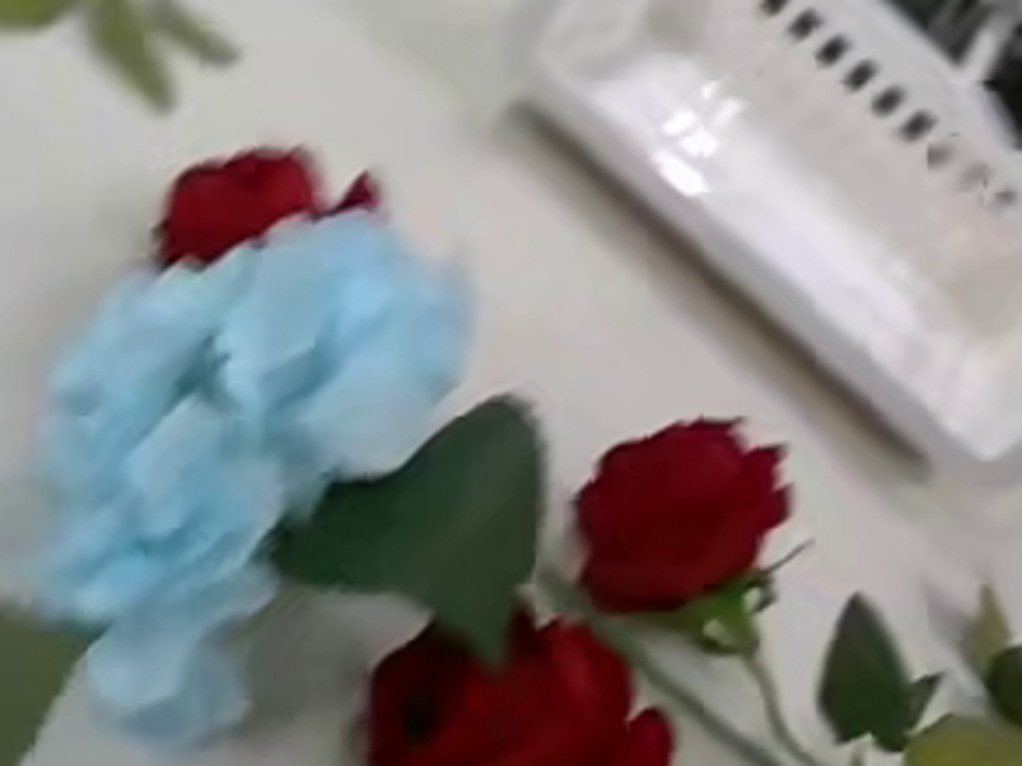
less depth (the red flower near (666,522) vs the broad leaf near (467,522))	broad leaf
